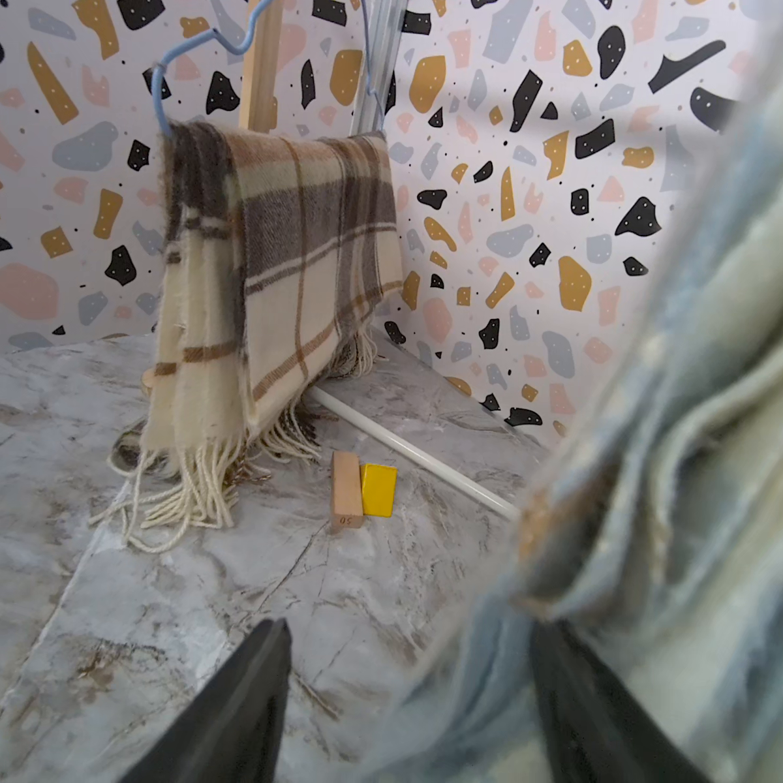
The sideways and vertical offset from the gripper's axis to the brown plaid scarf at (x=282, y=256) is 91 mm left and 30 mm up.
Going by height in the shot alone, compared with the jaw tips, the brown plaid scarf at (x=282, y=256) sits higher.
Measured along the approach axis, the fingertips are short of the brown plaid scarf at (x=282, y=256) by 238 mm.
